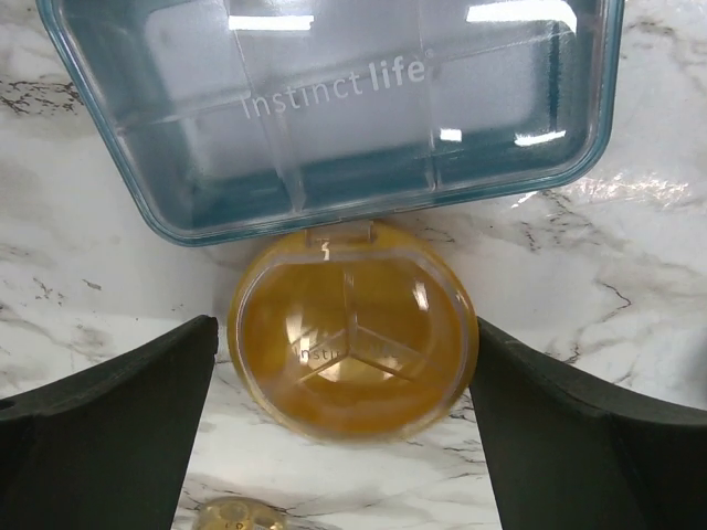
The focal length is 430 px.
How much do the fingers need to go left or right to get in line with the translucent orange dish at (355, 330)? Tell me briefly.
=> Probably 0.6 cm to the right.
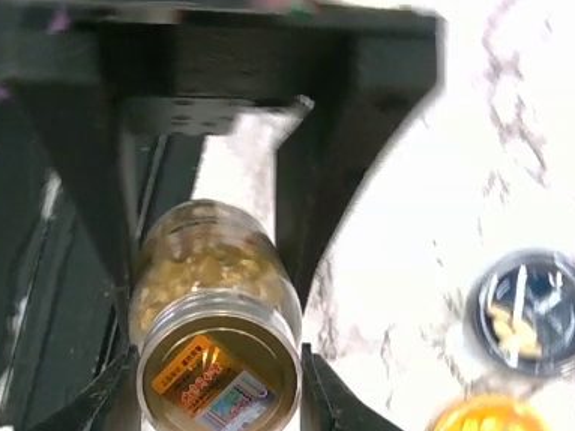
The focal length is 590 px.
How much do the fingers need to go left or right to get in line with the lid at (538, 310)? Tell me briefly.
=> Probably 18.3 cm to the right.
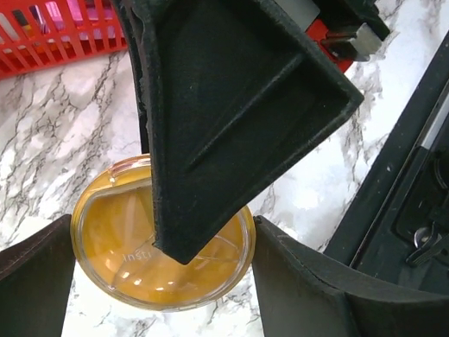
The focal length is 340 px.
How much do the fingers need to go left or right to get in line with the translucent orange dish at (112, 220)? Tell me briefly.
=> Probably 2.1 cm to the left.
